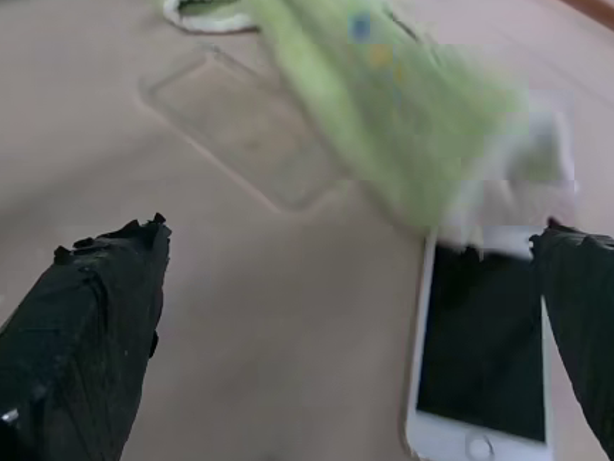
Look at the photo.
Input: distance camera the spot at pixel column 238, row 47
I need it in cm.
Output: I'd estimate 32.7 centimetres.
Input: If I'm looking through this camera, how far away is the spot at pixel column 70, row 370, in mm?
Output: About 63 millimetres from the camera.
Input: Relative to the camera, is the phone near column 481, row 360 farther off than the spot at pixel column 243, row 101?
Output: no
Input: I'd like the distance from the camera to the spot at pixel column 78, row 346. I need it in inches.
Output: It's 2.5 inches away.
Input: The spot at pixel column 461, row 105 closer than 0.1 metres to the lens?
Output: no
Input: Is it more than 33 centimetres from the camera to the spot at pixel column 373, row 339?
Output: no
